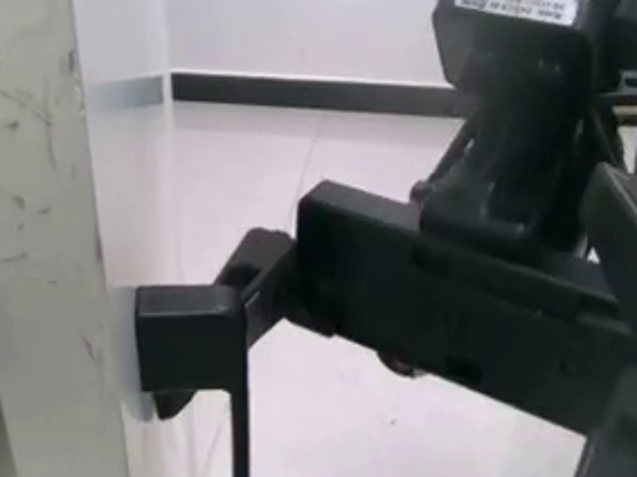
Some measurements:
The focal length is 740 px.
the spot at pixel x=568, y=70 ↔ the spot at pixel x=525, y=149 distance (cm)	2.2
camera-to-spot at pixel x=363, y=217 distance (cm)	21.0
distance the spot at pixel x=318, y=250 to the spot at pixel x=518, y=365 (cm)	6.5
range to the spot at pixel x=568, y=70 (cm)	18.9
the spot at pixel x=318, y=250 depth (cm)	22.3
